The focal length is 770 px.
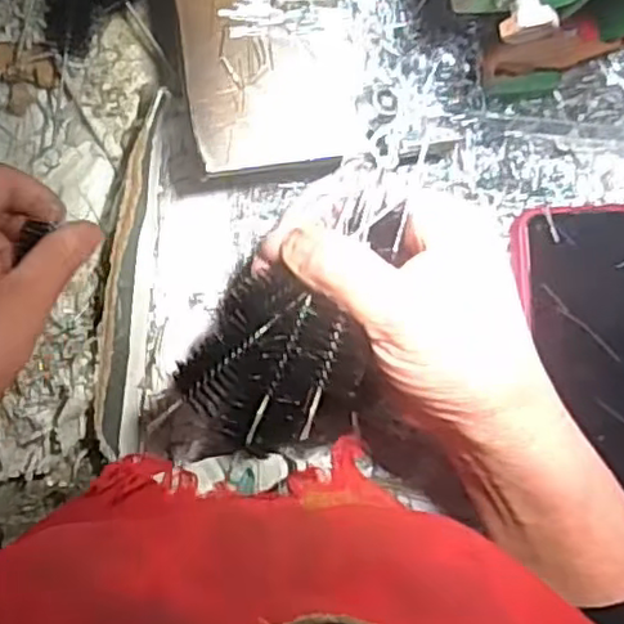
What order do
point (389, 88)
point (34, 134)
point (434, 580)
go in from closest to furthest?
point (434, 580) → point (389, 88) → point (34, 134)

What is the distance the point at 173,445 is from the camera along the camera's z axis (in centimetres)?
38.6

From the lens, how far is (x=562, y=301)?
431mm

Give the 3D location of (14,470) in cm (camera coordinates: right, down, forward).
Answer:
(-14.4, 7.7, 35.7)

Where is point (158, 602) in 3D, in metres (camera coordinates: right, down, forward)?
(-0.050, 0.095, 0.251)

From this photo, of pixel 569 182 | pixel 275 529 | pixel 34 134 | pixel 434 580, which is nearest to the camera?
pixel 434 580

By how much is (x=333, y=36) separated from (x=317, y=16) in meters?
0.012

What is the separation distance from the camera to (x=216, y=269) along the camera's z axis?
15.66 inches

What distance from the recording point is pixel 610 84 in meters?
0.470

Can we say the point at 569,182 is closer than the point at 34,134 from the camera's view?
No

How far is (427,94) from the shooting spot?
354 mm

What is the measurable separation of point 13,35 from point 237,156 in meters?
0.144

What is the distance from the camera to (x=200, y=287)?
0.394m

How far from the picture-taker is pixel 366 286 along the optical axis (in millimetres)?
292

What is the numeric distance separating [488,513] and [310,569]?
0.090 meters

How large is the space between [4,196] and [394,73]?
0.587 ft

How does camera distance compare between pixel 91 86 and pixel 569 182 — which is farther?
pixel 569 182

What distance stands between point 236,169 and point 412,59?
91 mm

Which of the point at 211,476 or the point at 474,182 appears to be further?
the point at 474,182

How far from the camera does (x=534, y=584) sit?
28.0cm

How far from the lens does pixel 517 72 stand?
1.415ft

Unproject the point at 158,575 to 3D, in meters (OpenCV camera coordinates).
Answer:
(-0.053, 0.090, 0.263)

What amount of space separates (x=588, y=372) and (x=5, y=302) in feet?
0.960
